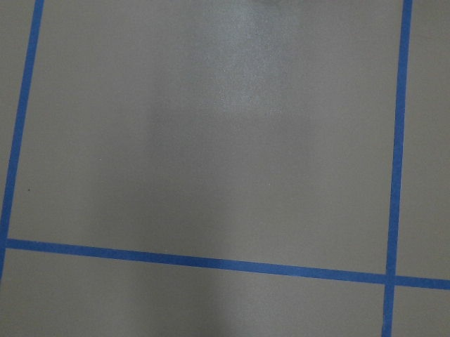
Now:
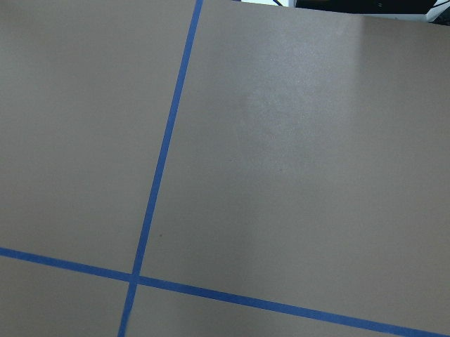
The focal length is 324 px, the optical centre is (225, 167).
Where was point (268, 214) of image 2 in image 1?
[156, 154]
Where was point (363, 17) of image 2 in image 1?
out of view
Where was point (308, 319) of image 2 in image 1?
[206, 269]
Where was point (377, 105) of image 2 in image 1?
[282, 15]
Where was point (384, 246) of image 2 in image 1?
[290, 181]
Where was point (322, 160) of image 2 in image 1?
[218, 86]
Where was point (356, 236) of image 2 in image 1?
[259, 172]
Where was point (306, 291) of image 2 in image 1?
[204, 238]
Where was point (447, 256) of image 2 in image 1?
[361, 186]
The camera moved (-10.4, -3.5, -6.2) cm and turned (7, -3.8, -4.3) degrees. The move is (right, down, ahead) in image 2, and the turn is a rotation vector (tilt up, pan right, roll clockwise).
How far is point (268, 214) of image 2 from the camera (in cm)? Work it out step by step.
In image 1: (156, 154)
Lens distortion: small
Corrected for the turn = (156, 154) rotated by (-7, 3.8, 4.3) degrees = (178, 189)
Shift in x = 178 - 268 = -90 px
Pixels from centre = 178 - 225 = -47 px
Depth = (focal length * move right - pixels from centre * move ahead) / shift = (324 * (-10.4) - (-47) * (-6.2)) / (-90) = (-3369.6 - 291.4) / (-90) = -3661 / (-90) = 40.7 cm
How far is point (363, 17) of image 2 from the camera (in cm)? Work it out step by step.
In image 1: out of view, so can't triangulate
Depth by eye ~ 45.2 cm
